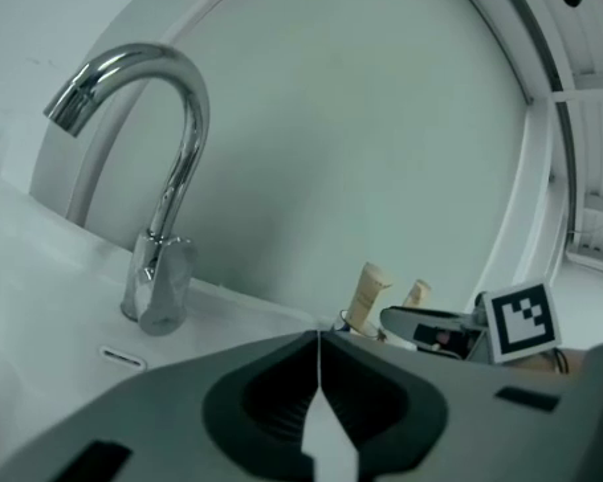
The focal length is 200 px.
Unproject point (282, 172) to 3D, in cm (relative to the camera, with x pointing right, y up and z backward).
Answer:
(-4.2, 14.9, -42.3)

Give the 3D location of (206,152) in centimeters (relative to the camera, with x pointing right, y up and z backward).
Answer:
(-19.4, 17.5, -36.6)

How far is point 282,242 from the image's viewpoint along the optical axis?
46.3cm

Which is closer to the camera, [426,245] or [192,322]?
[192,322]

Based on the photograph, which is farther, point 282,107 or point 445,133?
point 445,133

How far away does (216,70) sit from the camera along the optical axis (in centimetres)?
32.5

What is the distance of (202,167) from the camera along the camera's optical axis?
1.216 feet

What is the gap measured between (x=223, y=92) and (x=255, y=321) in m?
0.44

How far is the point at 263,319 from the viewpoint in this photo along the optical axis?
0.31m

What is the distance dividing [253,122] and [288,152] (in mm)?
98

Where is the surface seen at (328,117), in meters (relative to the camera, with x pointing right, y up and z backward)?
(0.058, 0.292, -0.419)

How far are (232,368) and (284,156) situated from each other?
1.372 feet

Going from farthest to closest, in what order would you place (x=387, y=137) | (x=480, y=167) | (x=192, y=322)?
(x=480, y=167), (x=387, y=137), (x=192, y=322)

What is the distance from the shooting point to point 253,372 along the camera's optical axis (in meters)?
0.07

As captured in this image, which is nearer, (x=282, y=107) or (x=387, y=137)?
(x=282, y=107)

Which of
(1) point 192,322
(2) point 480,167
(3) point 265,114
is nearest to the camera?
(1) point 192,322

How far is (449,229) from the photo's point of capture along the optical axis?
0.66 metres

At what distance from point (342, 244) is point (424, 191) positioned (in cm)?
33.9

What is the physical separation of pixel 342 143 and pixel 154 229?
0.43 metres

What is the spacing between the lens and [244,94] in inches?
14.02

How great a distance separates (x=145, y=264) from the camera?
0.18 m

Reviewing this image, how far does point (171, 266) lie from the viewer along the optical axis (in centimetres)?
14.1

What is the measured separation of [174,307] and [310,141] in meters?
0.41
